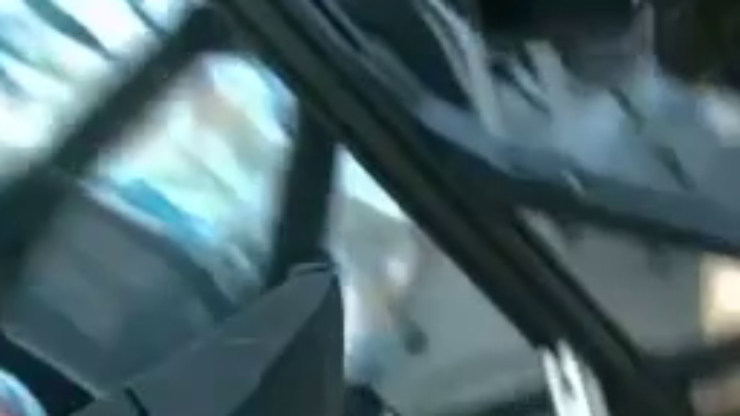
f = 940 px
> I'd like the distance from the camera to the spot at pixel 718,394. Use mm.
It's about 523 millimetres away.
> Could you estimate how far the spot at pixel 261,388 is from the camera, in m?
It's 0.078 metres away.
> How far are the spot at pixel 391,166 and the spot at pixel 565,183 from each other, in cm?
8.2 centimetres or so.
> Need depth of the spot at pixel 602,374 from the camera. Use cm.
It's roughly 49.8 centimetres from the lens.
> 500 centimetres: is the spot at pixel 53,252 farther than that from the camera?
Nope
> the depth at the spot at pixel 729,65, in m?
It's 0.165 metres away.
